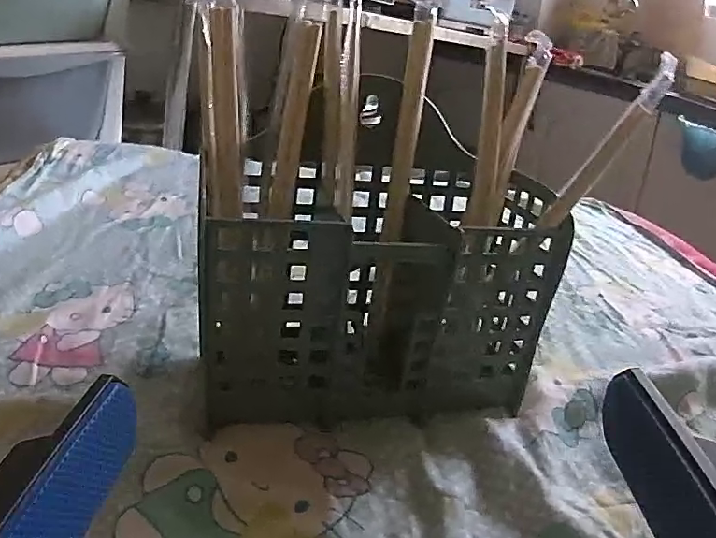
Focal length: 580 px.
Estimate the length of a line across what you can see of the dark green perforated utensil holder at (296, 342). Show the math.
True size ≈ 17.4 cm
Edges: (378, 76), (392, 415)
Size in pixels = √((392 - 378)² + (415 - 76)²) = 339 px
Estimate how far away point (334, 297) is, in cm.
24.6
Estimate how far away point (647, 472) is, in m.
0.085
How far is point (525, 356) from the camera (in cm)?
29.0
